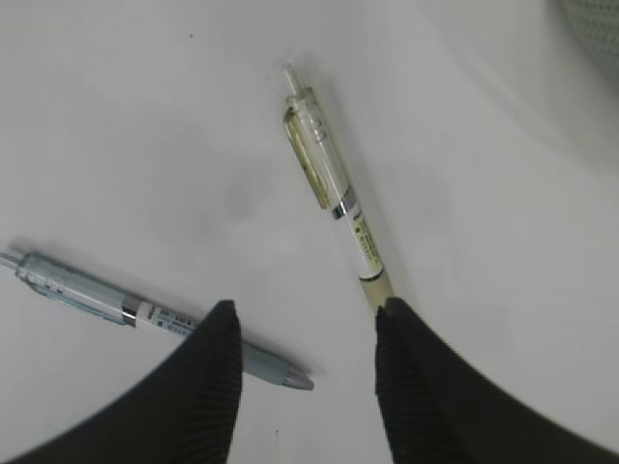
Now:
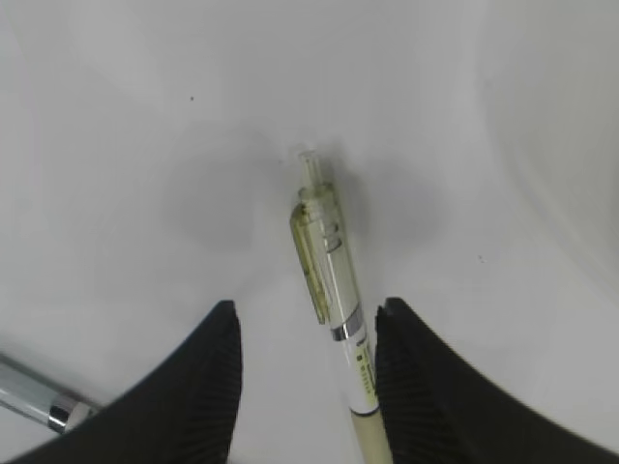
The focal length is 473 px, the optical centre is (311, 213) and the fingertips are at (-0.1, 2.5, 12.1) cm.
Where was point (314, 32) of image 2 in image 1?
out of view
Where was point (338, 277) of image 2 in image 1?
[329, 163]
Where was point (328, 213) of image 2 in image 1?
[311, 111]
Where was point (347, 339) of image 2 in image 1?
[345, 215]
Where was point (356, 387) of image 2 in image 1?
[358, 256]
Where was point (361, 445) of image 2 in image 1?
[370, 303]
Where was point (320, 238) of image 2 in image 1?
[309, 131]
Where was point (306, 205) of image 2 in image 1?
[293, 107]
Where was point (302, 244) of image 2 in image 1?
[297, 143]
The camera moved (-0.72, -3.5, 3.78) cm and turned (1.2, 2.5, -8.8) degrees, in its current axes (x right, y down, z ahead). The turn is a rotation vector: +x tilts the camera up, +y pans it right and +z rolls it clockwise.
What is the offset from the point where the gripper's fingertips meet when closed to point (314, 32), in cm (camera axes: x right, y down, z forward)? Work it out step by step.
In image 1: out of view, so can't triangulate
Depth by eye ≈ 13.0 cm
Right of the camera = (x − centre x) × depth ÷ focal length = (314 − 311) × 13.0 ÷ 473 = 0.1 cm
Down from the camera = (y − centre y) × depth ÷ focal length = (32 − 213) × 13.0 ÷ 473 = -5.0 cm
From the fingertips = (right, down, depth) − fingertips = (0.1, -5.0, 13.0) − (-0.1, 2.5, 12.1) = (0.2, -7.5, 0.9) cm
Would the fingertips close on that exact spot? no
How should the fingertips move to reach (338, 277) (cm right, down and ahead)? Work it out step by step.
In image 1: (329, 163)
Lens distortion: small
Without the rotation = (329, 163) rotated by (-1.2, -2.5, 8.8) degrees = (315, 175)
Shift in y = 175 − 277 = -102 px
Pixels from centre = 175 − 213 = -38 px
Depth = (focal length × move down − pixels from centre × move ahead) ÷ shift = (473 × (-3.5) − (-38) × 3.78) ÷ (-102) = (-1655.5 − (-143.64)) ÷ (-102) = -1511.86 ÷ (-102) = 14.8 cm
Right of the camera = (x − centre x) × depth ÷ focal length = (338 − 311) × 14.8 ÷ 473 = 0.8 cm
Down from the camera = (y − centre y) × depth ÷ focal length = (277 − 213) × 14.8 ÷ 473 = 2.0 cm
From the fingertips = (right, down, depth) − fingertips = (0.8, 2.0, 14.8) − (-0.1, 2.5, 12.1) = (0.9, -0.5, 2.7) cm
Would the fingertips close on that exact spot? no
